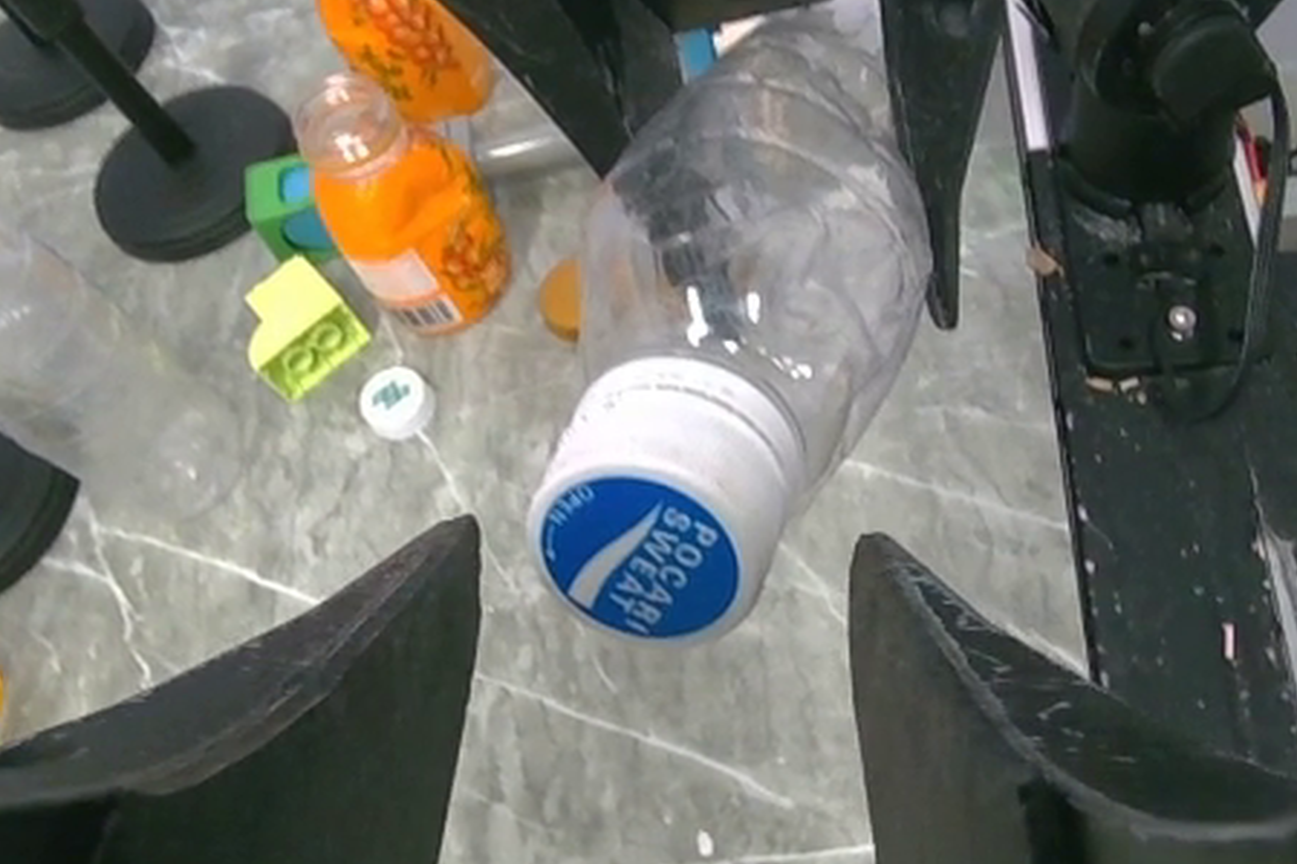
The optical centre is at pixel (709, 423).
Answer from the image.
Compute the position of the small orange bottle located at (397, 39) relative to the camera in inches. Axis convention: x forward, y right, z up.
[20.6, -5.7, 7.0]

